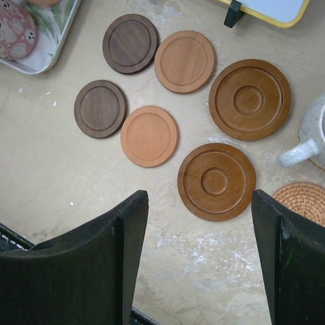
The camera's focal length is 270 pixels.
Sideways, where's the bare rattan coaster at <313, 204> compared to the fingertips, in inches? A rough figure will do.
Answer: Something like 6 in right.
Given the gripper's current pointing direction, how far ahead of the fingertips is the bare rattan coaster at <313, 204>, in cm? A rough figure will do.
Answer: The bare rattan coaster at <313, 204> is 10 cm ahead.
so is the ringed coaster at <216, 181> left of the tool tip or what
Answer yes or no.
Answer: No
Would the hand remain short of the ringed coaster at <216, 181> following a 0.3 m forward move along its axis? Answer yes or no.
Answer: No
